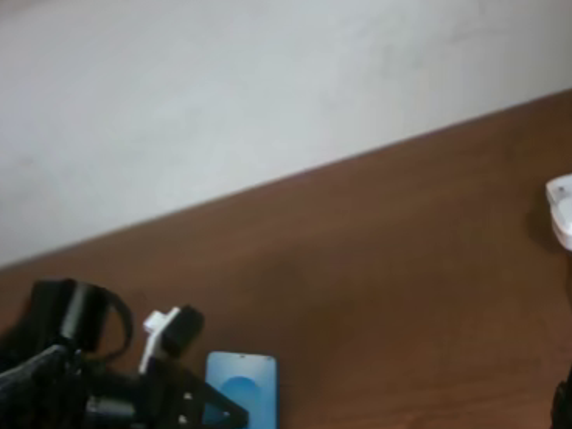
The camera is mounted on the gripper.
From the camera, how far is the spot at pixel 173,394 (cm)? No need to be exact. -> 47 cm
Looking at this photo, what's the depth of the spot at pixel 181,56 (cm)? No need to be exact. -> 66 cm
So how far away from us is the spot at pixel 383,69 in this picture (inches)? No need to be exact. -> 26 in
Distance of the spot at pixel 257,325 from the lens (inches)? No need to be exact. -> 24 in
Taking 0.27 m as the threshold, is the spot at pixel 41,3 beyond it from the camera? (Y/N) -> Y
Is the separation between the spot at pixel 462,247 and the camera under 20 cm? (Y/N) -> N
